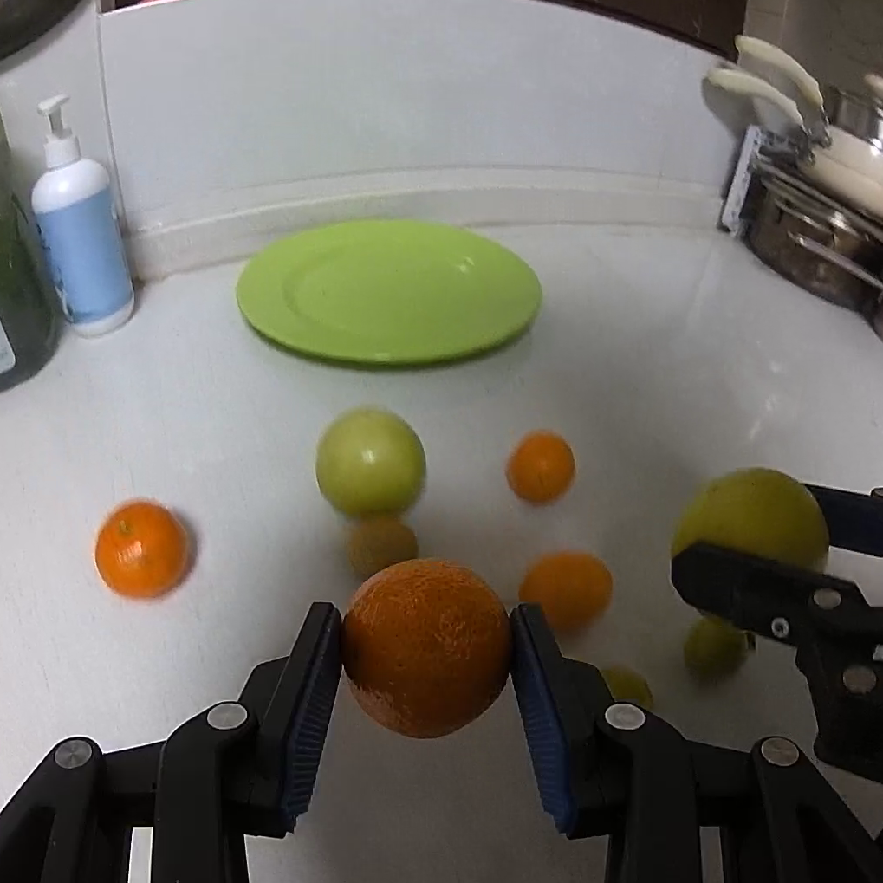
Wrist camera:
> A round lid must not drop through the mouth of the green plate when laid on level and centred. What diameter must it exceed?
Approximately 20 cm.
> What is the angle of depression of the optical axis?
Approximately 44 degrees.
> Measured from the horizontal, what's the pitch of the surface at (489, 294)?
Approximately 16 degrees.
